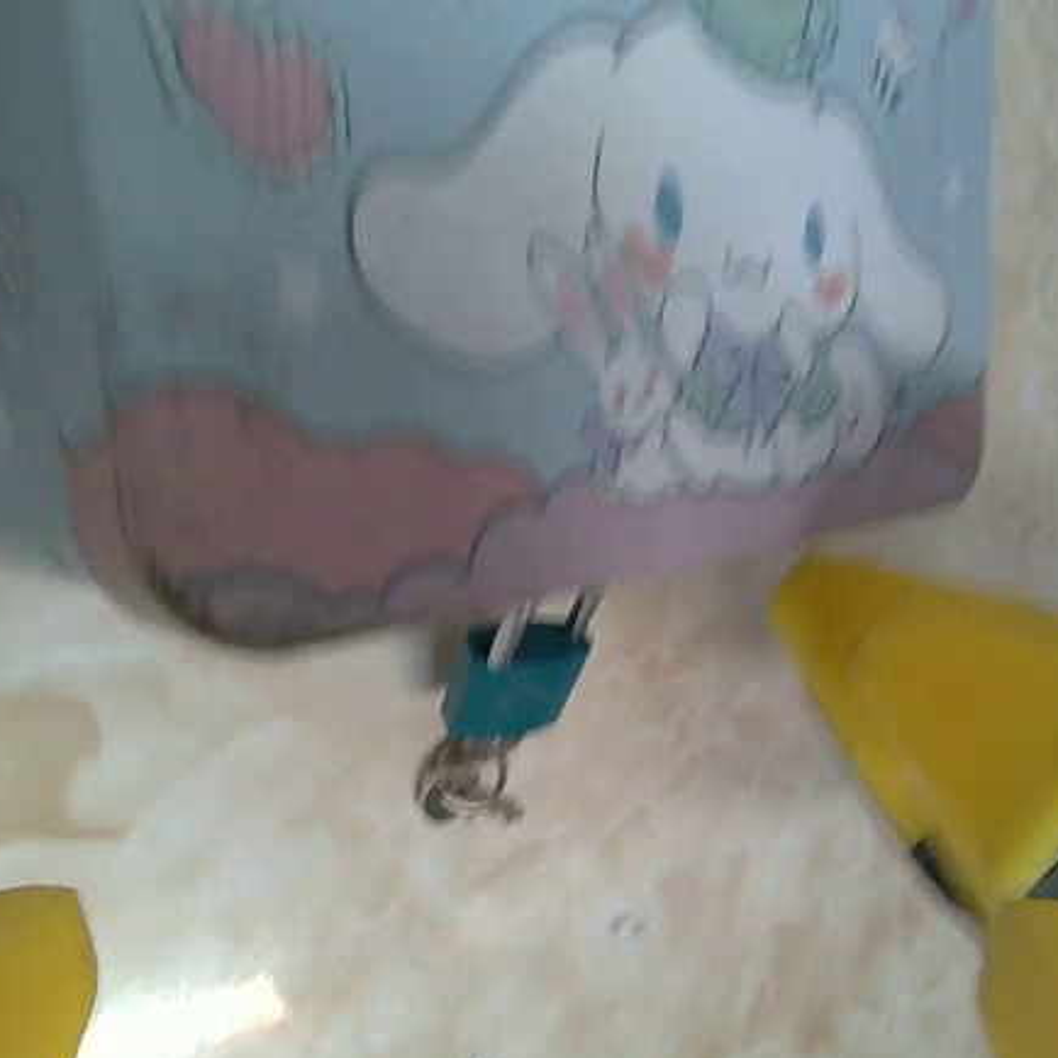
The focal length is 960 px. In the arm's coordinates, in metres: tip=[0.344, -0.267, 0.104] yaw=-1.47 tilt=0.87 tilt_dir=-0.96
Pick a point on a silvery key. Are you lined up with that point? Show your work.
Silvery key: at (466, 781)
Where the gripper would land if lowered straight down: (144, 772)
Error right in the picture ≈ 0.068 m
Error up in the picture ≈ -0.014 m
Picture right, in the arm's axes = (cos(yaw), sin(yaw)) = (cos(-1.47), sin(-1.47)) = (0.101, -0.995)
Picture up, in the arm's axes = (-sin(yaw), cos(yaw)) = (0.995, 0.101)
Move = error right × picture right + error up × picture up = 0.068 × (0.101, -0.995) + (-0.014) × (0.995, 0.101) = (-0.007, -0.069) m
Target = tip + move = (0.344, -0.267) + (-0.007, -0.069) = (0.337, -0.336) m
Distance to move = √((-0.007)² + (-0.069)²) = 0.069 m
Lined up (within 0.02 m)? 0.069 ≥ 0.02, so no
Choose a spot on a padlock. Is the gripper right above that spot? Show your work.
Padlock: at (518, 678)
Where the gripper would land if lowered straight down: (144, 772)
Error right in the picture ≈ 0.062 m
Error up in the picture ≈ 0.012 m
Picture right, in the arm's axes = (cos(yaw), sin(yaw)) = (cos(-1.47), sin(-1.47)) = (0.101, -0.995)
Picture up, in the arm's axes = (-sin(yaw), cos(yaw)) = (0.995, 0.101)
Move = error right × picture right + error up × picture up = 0.062 × (0.101, -0.995) + 0.012 × (0.995, 0.101) = (0.018, -0.060) m
Target = tip + move = (0.344, -0.267) + (0.018, -0.060) = (0.362, -0.327) m
Distance to move = √(0.018² + (-0.060)²) = 0.063 m
Lined up (within 0.02 m)? 0.063 ≥ 0.02, so no
